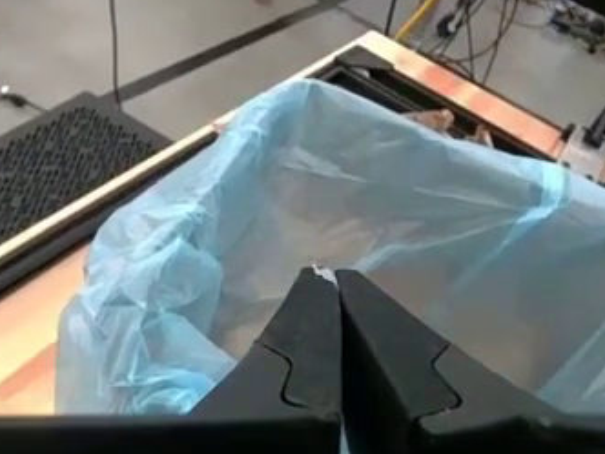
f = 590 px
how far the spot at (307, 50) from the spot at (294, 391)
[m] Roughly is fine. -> 2.74 m
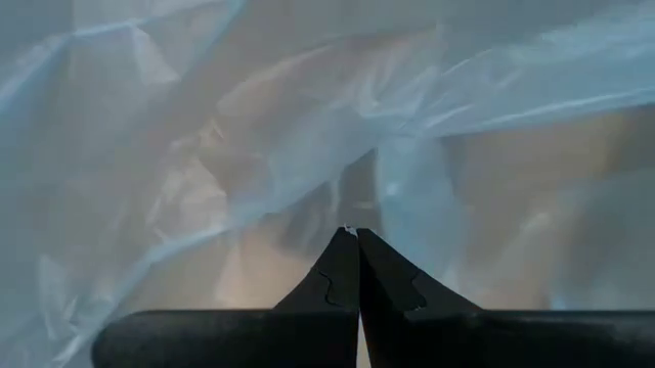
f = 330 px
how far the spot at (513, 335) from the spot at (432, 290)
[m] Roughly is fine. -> 0.03 m
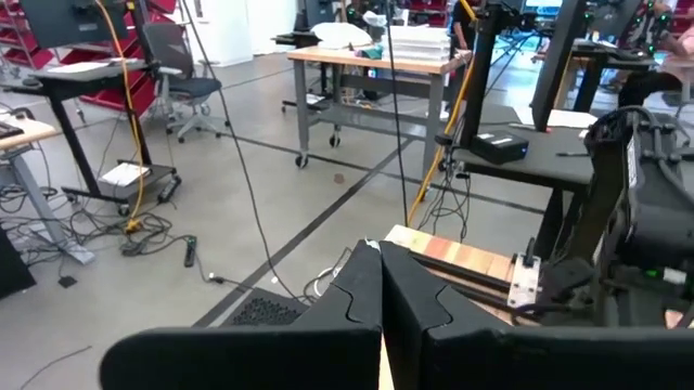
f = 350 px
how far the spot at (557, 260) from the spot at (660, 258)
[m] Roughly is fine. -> 0.37 m
